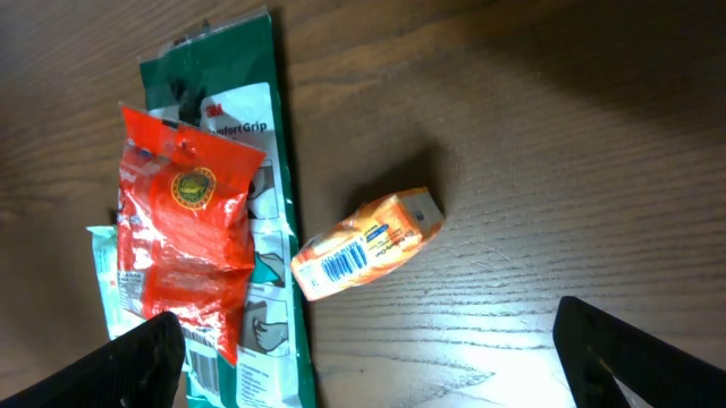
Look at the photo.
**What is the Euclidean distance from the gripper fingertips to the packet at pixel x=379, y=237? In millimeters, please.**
79 mm.

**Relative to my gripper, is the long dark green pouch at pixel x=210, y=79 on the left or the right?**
Left.

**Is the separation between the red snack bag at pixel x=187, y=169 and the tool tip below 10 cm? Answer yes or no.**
No.

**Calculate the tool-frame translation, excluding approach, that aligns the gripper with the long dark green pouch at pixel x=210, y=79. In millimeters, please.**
Left: 105 mm, then up: 43 mm.

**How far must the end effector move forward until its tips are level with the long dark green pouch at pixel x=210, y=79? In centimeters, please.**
19.3 cm.

